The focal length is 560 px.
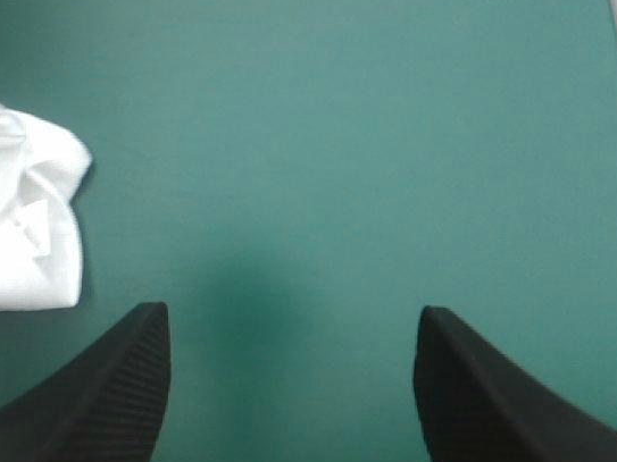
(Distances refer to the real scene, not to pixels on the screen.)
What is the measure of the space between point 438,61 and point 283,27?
0.318 ft

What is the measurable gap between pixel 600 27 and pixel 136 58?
28.9 cm

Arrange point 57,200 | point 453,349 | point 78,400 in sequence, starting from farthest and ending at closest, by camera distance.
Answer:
point 57,200, point 453,349, point 78,400

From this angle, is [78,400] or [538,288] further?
[538,288]

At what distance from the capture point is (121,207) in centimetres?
31.1

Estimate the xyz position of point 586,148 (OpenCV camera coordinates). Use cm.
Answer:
(17.0, -5.1, 35.0)

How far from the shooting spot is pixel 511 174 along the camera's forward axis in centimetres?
34.3

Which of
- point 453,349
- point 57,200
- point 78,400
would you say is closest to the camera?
point 78,400

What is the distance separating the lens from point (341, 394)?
0.32 meters

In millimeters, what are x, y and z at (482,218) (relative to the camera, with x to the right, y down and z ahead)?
(103, -8, 338)

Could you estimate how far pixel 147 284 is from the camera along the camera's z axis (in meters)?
0.31

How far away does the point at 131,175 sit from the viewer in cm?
31.3

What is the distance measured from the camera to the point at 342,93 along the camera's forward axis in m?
0.33

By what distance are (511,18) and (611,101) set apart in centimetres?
8.1

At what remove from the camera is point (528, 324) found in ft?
1.10

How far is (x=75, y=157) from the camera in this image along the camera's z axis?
0.31m

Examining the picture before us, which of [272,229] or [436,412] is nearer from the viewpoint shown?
[436,412]

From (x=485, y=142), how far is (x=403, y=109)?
5.3cm

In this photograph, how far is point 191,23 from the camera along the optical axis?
0.33 m

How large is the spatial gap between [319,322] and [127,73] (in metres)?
0.18

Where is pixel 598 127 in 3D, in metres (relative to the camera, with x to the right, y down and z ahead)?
(0.178, -0.064, 0.353)

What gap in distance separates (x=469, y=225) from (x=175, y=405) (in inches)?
7.69
